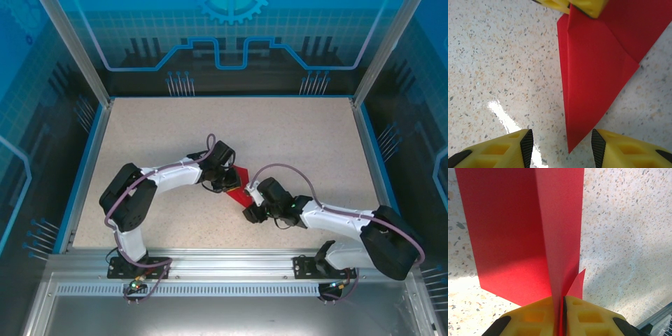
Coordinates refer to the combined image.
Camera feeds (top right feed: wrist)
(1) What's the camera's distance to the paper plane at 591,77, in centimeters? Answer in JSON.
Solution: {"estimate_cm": 12.2}
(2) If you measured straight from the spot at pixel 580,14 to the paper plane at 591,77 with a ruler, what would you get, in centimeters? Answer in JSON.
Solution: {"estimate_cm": 5.2}
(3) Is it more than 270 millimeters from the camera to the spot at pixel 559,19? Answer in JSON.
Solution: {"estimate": false}
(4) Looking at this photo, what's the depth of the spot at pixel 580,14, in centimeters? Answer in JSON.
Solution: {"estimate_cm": 9.8}
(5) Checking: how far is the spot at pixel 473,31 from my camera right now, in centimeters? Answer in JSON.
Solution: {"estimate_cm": 16.7}
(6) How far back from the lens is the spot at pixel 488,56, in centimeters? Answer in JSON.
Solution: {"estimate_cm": 15.6}
